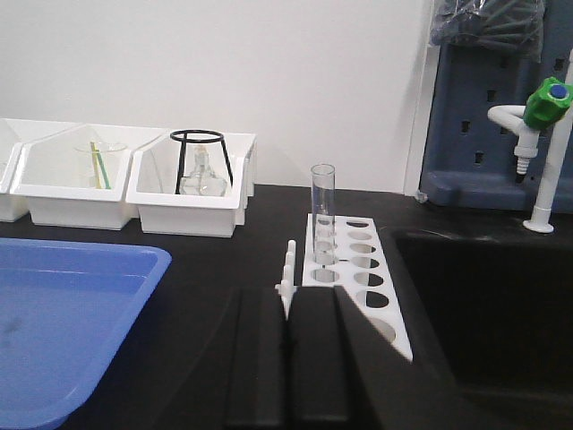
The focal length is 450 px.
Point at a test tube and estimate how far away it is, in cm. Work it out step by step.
Pixel: (323, 172)
Edge pixels: (322, 164), (323, 264)
Apparent size = √((323 − 322)² + (264 − 164)²) = 100 px
Real size ≈ 8.9 cm
Depth = focal length × real size ÷ apparent size = 450 × 8.9 ÷ 100 = 40.0 cm
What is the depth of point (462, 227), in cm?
71.6
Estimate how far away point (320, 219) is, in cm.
41.9
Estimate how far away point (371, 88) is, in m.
0.812
